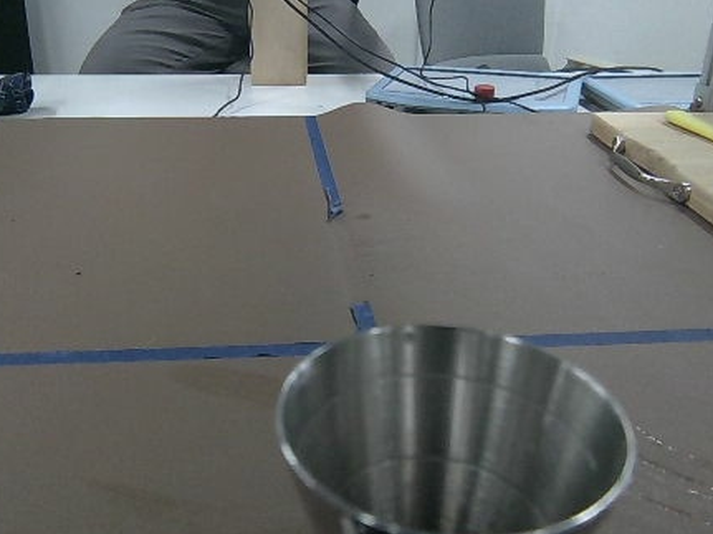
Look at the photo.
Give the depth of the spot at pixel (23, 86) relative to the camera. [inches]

Approximately 41.8 inches

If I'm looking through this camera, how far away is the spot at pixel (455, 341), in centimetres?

Approximately 13.0 centimetres

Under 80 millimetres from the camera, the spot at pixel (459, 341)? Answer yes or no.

No

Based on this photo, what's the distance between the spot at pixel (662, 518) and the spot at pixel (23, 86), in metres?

Approximately 1.043 metres

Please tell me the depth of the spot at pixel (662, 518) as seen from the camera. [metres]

Approximately 0.256 metres

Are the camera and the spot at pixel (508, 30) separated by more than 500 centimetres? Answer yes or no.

No

